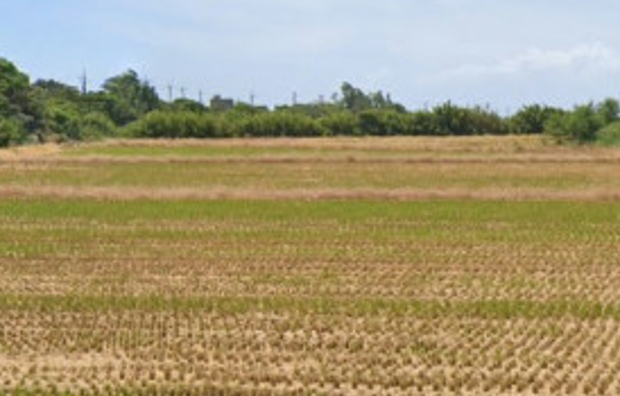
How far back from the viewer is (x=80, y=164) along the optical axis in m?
67.2

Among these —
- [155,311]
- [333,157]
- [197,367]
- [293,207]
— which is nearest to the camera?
[197,367]

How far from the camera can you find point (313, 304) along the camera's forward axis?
2104 centimetres

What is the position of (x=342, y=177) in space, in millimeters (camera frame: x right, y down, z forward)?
(1441, -900, 54948)

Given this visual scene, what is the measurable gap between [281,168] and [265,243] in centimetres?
3235

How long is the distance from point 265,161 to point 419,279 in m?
44.7

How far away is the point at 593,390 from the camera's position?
1460cm

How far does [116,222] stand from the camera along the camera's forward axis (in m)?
35.2

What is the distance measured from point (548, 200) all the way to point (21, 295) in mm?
24122

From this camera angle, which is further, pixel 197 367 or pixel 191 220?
pixel 191 220

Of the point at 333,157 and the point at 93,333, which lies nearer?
the point at 93,333

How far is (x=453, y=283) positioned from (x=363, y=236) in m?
8.32

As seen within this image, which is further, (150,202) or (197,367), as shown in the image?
(150,202)

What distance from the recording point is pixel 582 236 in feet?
103

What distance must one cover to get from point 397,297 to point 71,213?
59.9 ft

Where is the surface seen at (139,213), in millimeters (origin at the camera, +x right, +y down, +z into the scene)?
(-5172, 474, 37986)

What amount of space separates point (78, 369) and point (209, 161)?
5350 cm

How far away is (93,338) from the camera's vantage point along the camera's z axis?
18074 millimetres

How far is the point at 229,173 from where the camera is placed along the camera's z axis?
5902cm

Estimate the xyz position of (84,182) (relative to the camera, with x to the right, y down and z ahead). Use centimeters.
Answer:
(-939, -67, 5228)

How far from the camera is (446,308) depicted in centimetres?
2047

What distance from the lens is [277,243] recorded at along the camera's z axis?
30.3m

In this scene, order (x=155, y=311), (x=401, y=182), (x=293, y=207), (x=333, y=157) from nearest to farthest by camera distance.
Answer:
(x=155, y=311), (x=293, y=207), (x=401, y=182), (x=333, y=157)
